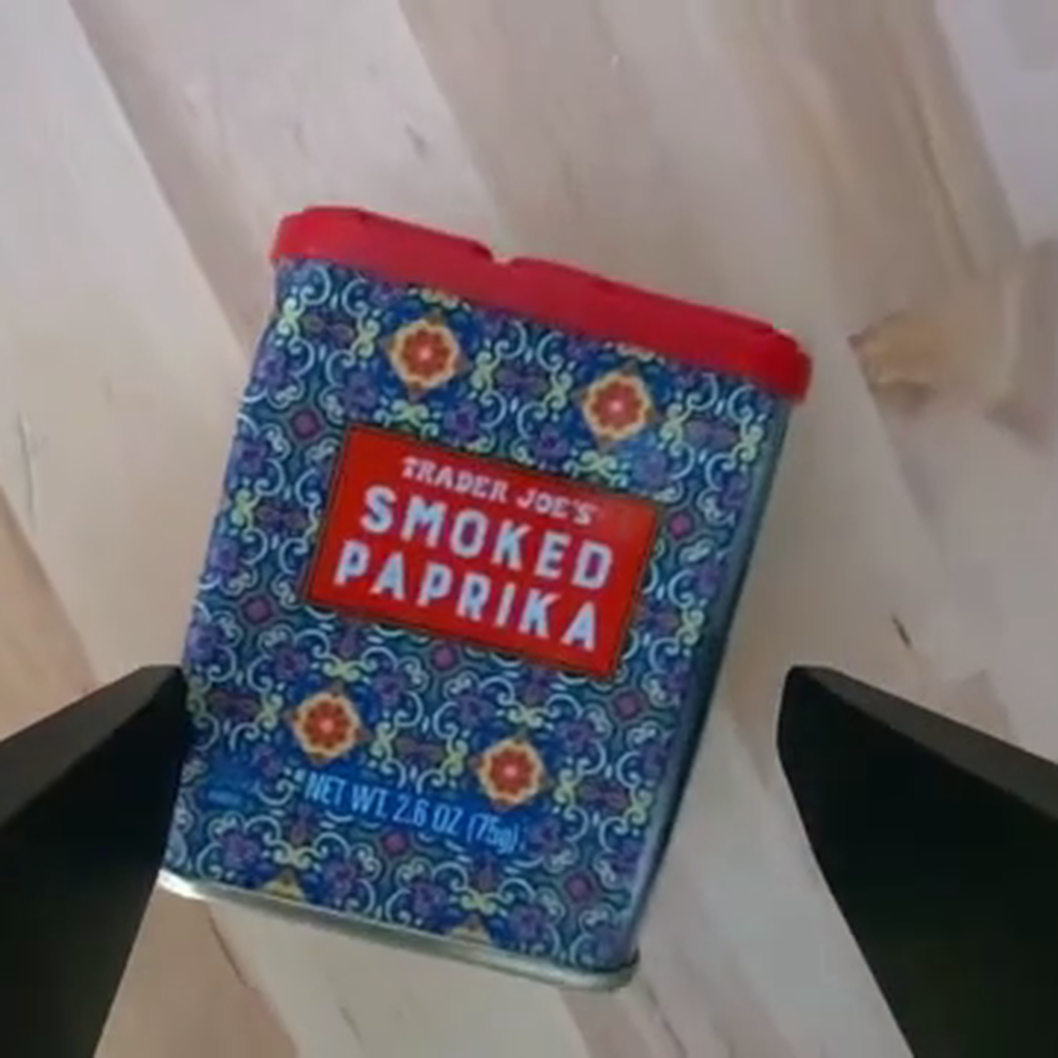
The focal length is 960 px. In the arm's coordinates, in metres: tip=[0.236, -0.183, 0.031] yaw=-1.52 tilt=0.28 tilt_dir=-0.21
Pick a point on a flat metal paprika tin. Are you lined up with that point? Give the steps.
Flat metal paprika tin: at (486, 589)
Where the gripper would land: (493, 704)
Error right in the image ≈ 0.000 m
Error up in the image ≈ 0.013 m
Image right, in the arm's axes = (cos(yaw), sin(yaw)) = (cos(-1.52), sin(-1.52)) = (0.051, -0.999)
Image up, in the arm's axes = (-sin(yaw), cos(yaw)) = (0.999, 0.051)
Move = error right · image right + error up · image up = 0.000 · (0.051, -0.999) + 0.013 · (0.999, 0.051) = (0.013, 0.001) m
Goal = tip + move = (0.236, -0.183) + (0.013, 0.001) = (0.249, -0.182) m
Length of the move = √(0.013² + 0.001²) = 0.013 m
Lined up (within 0.02 m)? 0.013 < 0.02, so yes
